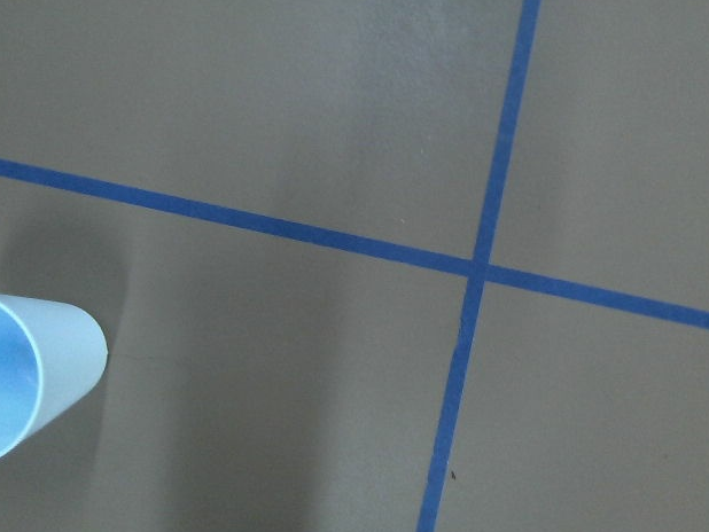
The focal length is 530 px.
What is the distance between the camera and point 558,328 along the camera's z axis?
314mm

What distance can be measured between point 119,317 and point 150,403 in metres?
0.054

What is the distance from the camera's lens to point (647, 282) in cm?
31.4

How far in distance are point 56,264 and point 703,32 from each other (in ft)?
1.345

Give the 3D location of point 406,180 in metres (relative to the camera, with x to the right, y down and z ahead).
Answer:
(0.031, -0.051, 0.313)

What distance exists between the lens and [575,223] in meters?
0.313

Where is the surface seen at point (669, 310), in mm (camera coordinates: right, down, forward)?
(187, 26, 314)

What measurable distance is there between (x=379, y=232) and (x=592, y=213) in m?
0.127

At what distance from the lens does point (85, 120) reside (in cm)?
31.4

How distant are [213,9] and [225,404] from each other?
23.4cm

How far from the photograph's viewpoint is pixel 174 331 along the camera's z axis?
0.314 metres

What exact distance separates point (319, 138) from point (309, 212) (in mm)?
45

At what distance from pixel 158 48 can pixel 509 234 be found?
23.6cm

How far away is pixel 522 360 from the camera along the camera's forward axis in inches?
12.35

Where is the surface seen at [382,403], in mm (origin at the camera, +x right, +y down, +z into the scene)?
(17, 81, 314)

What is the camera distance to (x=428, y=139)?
1.026 ft

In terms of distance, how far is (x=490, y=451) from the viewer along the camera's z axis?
0.313 metres

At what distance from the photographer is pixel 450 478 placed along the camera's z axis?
1.028 ft
